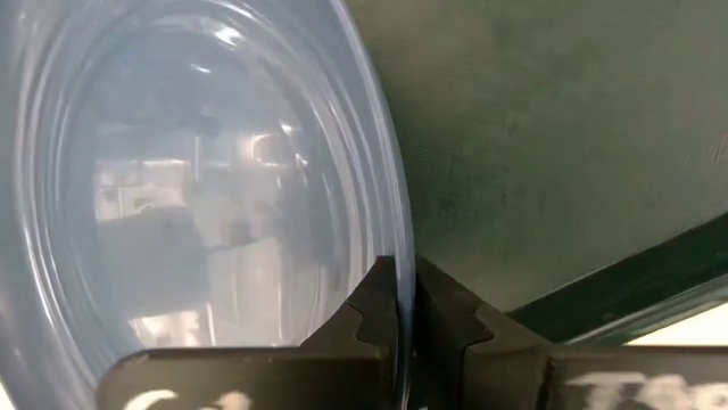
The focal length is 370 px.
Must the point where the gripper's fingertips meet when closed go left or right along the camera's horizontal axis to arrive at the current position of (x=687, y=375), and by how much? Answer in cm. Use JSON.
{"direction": "right", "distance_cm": 2.1}

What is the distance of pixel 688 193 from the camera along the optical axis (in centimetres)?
14.6

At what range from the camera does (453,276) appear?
0.17 m

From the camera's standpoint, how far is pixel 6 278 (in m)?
0.19

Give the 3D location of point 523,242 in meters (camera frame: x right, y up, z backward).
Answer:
(0.068, -0.014, -0.160)

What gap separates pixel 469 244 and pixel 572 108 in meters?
0.07

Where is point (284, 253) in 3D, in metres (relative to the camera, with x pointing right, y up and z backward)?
(-0.037, -0.020, -0.167)

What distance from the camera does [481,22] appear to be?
0.501ft

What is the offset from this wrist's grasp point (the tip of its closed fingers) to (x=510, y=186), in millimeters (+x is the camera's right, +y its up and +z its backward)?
(51, 29, -48)

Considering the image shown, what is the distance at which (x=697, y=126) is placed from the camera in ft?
0.47

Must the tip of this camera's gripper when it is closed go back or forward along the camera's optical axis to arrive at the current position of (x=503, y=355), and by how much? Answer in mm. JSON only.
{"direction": "back", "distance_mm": 64}

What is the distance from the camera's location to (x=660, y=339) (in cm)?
14.3

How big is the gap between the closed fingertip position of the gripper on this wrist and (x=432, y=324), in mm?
35

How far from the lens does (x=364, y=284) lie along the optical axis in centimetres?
8.5

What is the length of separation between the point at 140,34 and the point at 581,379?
21.0 cm

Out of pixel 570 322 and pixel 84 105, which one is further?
pixel 84 105

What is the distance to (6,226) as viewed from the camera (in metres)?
0.19

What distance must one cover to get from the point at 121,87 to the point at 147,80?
16 millimetres

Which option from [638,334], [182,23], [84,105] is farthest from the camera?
[84,105]

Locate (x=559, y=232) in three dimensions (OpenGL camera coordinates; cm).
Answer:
(8.2, -1.0, -15.7)

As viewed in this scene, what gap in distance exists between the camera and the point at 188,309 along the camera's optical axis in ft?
0.60

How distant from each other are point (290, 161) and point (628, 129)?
14.1 centimetres

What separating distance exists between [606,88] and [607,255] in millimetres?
69

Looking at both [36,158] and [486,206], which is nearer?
[486,206]

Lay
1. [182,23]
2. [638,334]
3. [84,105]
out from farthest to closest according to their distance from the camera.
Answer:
[84,105], [182,23], [638,334]

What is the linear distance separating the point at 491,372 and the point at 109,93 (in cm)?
21.3
